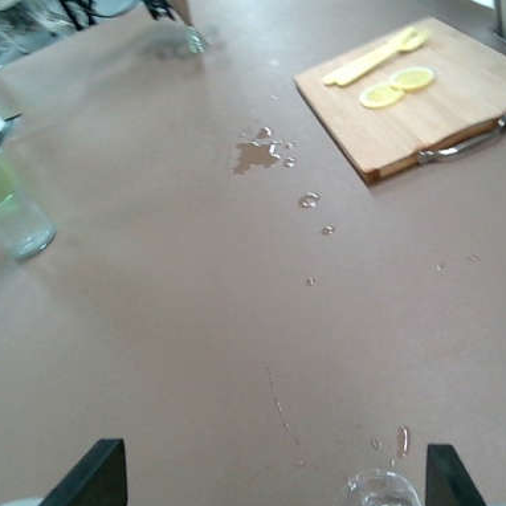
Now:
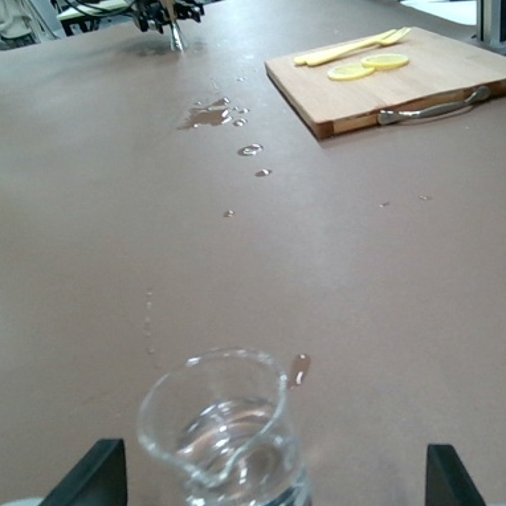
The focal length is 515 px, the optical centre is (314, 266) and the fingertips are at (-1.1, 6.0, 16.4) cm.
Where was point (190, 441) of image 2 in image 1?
out of view
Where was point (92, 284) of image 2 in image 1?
[218, 362]
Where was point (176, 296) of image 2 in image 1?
[291, 372]
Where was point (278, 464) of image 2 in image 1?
out of view
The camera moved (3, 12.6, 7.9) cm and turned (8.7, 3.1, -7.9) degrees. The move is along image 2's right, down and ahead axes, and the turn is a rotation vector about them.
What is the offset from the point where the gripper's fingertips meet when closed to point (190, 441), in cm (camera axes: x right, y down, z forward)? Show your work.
Match in image 1: out of view, so can't triangulate
Depth ≈ 20.4 cm
Right of the camera = (x - centre x) * depth / focal length = (190 - 314) * 20.4 / 515 = -4.9 cm
Down from the camera = (y - centre y) * depth / focal length = (441 - 266) * 20.4 / 515 = 6.9 cm
Offset = (right, down, depth) - fingertips = (-4.9, 6.9, 20.4) - (-1.1, 6.0, 16.4) = (-3.8, 0.9, 4.0) cm
Between the fingers? no
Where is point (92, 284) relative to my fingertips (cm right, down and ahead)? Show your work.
Match in image 1: (218, 362)
Lens distortion: small
With the camera's turn undone = (218, 362) rotated by (-8.7, -3.1, 7.9) degrees = (166, 430)
Shift in y = 430 - 284 = 146 px
Pixels from centre = 430 - 266 = 164 px
Depth = (focal length * move down - pixels from centre * move ahead) / shift = (515 * 12.6 - 164 * 7.9) / 146 = (6489 - 1295.6) / 146 = 5193.4 / 146 = 35.6 cm
Right of the camera ≈ -15.5 cm
Down from the camera ≈ 1.2 cm
Offset = (right, down, depth) - fingertips = (-15.5, 1.2, 35.6) - (-1.1, 6.0, 16.4) = (-14.4, -4.8, 19.2) cm
Between the fingers? no
